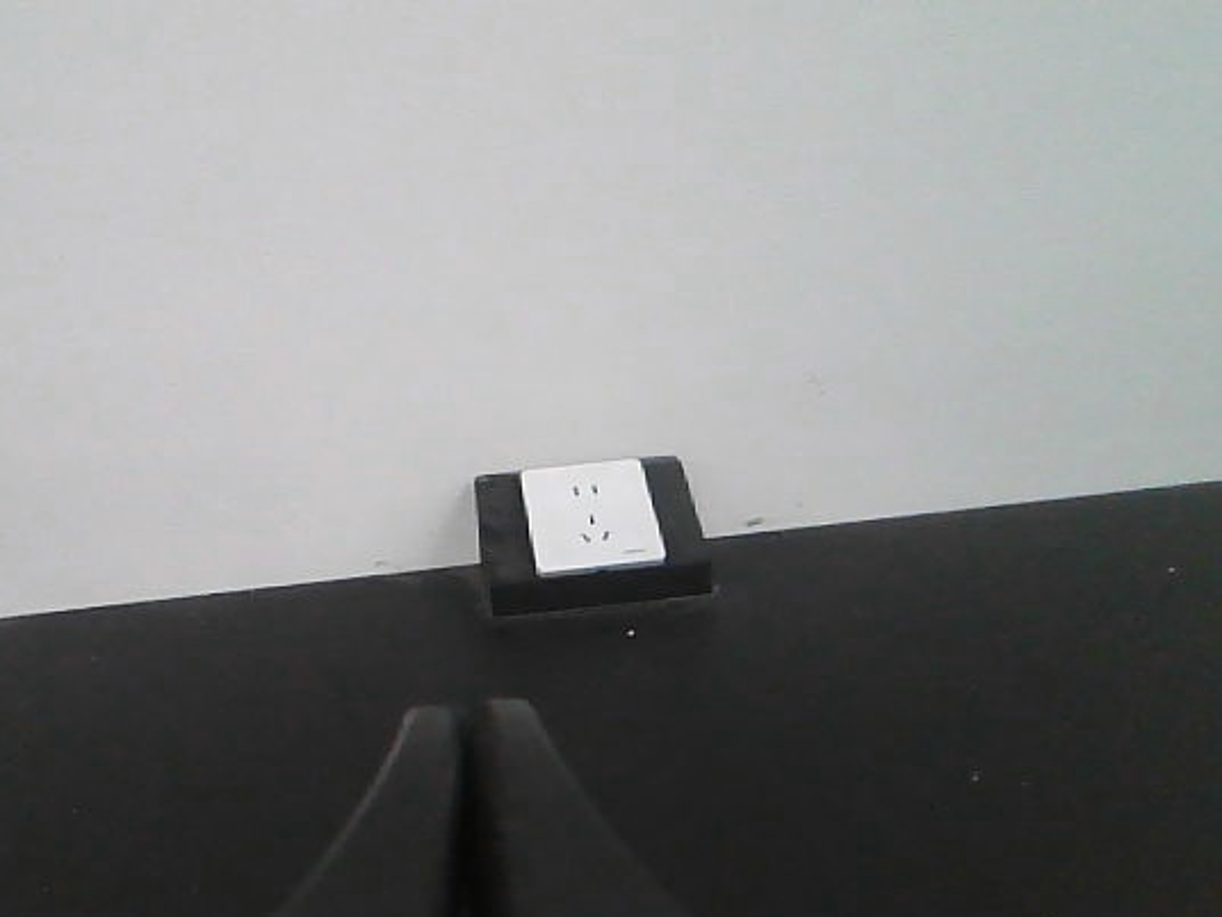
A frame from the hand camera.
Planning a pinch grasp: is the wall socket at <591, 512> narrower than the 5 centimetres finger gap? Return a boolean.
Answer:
False
